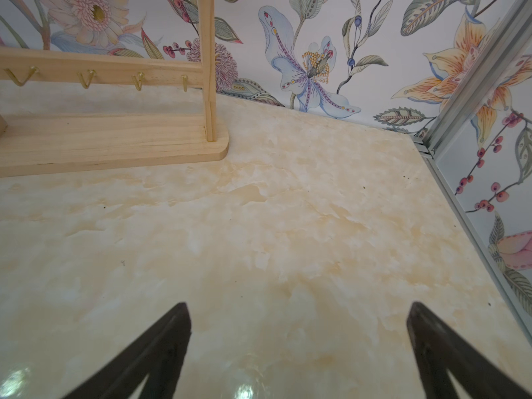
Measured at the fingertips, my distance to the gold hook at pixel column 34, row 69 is 11 inches.
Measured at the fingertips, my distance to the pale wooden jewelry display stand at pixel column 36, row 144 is 12 inches.
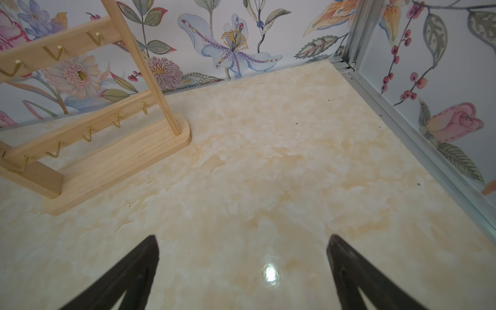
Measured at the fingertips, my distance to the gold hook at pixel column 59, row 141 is 11 inches.
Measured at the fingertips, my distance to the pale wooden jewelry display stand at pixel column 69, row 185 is 13 inches.
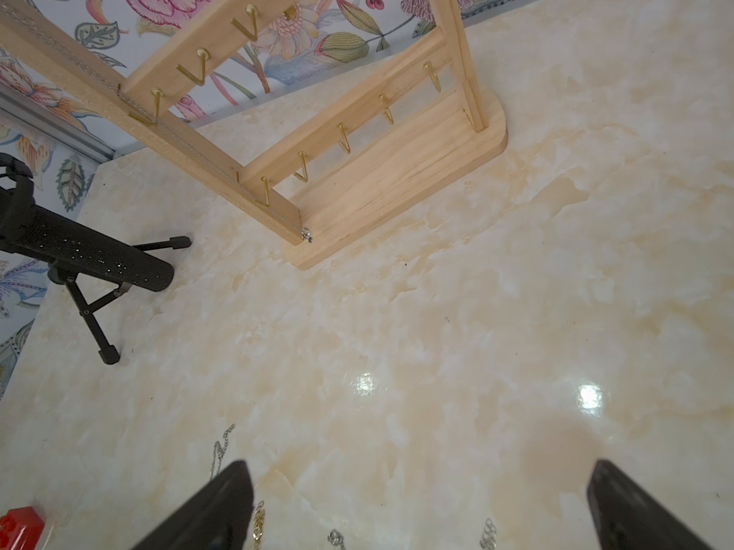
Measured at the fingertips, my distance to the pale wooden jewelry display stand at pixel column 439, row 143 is 11 inches.
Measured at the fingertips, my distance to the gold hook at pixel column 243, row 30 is 10 inches.
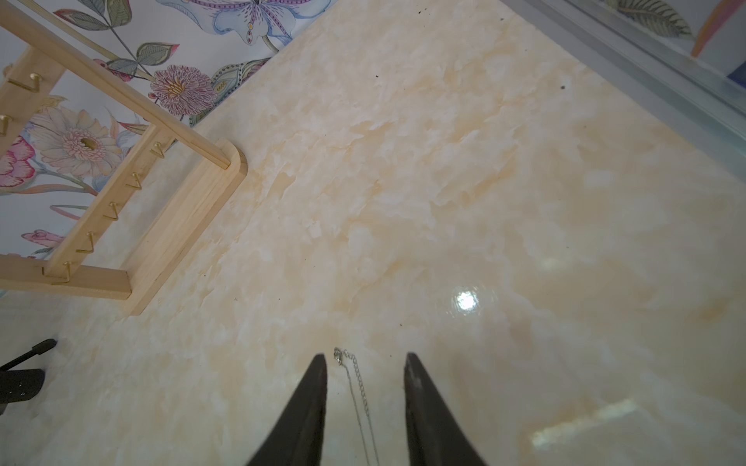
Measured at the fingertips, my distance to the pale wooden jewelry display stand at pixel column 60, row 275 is 15 inches.
